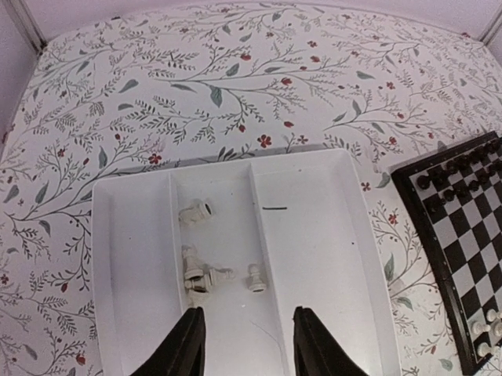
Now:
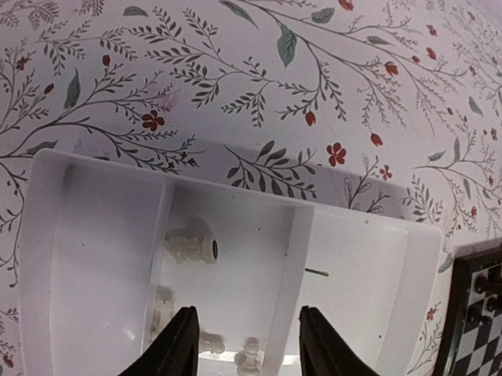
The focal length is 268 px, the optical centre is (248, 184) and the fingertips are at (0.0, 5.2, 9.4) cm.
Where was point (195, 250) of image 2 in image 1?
[197, 212]
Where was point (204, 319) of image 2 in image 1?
[217, 260]
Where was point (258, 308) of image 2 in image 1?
[248, 241]
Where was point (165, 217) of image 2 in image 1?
[175, 201]
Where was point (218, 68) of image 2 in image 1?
[182, 121]
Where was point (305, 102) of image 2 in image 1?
[236, 121]
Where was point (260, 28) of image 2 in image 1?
[198, 92]
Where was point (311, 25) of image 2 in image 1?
[227, 79]
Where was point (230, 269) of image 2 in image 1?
[222, 221]
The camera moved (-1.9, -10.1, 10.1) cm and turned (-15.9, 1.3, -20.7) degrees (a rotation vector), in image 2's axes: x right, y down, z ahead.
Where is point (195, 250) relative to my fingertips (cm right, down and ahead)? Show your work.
Match in image 1: (197, 212)
Lens distortion: small
Corrected for the turn = (197, 212) rotated by (15.9, -1.3, 20.7) degrees = (197, 117)
Shift in y = 117 − 250 = -133 px
Pixels from centre = 117 − 184 = -67 px
Depth = (focal length × move down − pixels from centre × move ahead) / shift = (268 × (-10.1) − (-67) × 10.1) / (-133) = (-2706.8 − (-676.7)) / (-133) = -2030.1 / (-133) = 15.3 cm
Right of the camera ≈ -3.1 cm
Down from the camera ≈ 3.9 cm
From the fingertips = (right, down, depth) − fingertips = (-3.1, 3.9, 15.3) − (0.0, 5.2, 9.4) = (-3.1, -1.3, 5.9) cm
Would the fingertips close on that exact spot? no
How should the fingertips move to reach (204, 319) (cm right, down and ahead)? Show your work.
Match in image 1: (217, 260)
Lens distortion: too large to triangulate
Depth ≈ 15.6 cm
Right of the camera ≈ -2.9 cm
Down from the camera ≈ 8.7 cm
From the fingertips = (right, down, depth) − fingertips = (-2.9, 8.7, 15.6) − (0.0, 5.2, 9.4) = (-2.9, 3.5, 6.2) cm
Would the fingertips close on that exact spot? no
